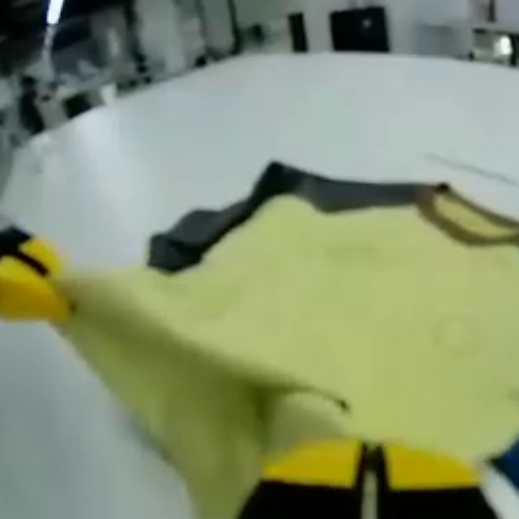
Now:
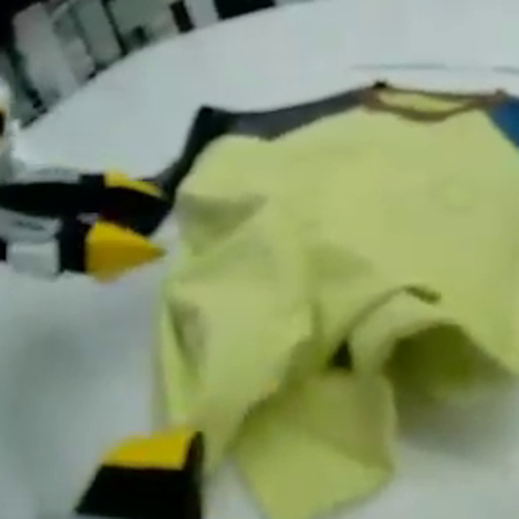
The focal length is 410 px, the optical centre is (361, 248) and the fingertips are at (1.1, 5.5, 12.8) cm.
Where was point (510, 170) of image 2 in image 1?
[516, 324]
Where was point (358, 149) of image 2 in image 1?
[390, 253]
